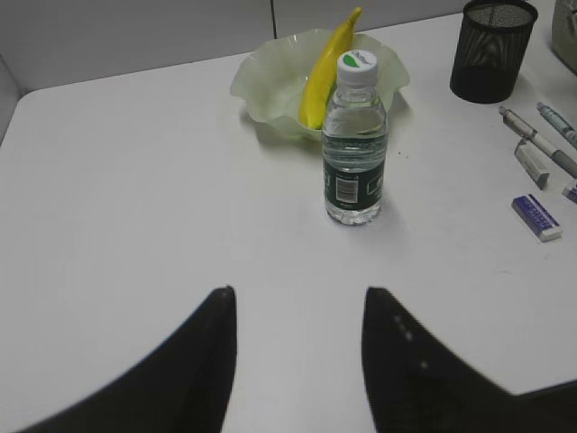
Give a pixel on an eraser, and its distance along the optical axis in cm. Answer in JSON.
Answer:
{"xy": [537, 218], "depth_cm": 42.5}

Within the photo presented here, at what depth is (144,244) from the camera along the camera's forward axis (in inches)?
18.01

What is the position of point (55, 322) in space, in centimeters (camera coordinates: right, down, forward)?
(-21.1, 11.2, 40.5)

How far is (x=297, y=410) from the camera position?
33.6cm

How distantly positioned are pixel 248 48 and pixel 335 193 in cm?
37.6

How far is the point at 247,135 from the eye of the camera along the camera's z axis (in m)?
0.56

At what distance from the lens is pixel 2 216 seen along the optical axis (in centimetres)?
50.3

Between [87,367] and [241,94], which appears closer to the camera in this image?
[87,367]

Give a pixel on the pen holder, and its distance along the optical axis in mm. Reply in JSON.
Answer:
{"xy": [490, 50], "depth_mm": 523}

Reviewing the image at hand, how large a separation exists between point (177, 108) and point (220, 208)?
0.21 metres

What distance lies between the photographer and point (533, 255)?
1.348 ft

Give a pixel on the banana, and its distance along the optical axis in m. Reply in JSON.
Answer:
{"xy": [326, 65], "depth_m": 0.569}

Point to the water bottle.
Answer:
(354,141)

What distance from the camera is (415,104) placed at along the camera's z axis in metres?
0.58

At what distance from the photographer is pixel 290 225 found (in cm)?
45.9

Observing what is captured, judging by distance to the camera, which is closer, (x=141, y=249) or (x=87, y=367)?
(x=87, y=367)

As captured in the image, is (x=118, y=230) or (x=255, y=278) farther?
(x=118, y=230)

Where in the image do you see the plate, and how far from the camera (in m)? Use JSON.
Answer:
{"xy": [262, 81], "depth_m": 0.594}

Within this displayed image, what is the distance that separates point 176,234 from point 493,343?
1.021 ft

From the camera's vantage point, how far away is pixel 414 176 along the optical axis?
1.613 ft

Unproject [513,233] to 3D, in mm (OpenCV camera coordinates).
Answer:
(216, 33, 430)

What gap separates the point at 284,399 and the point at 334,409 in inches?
1.51
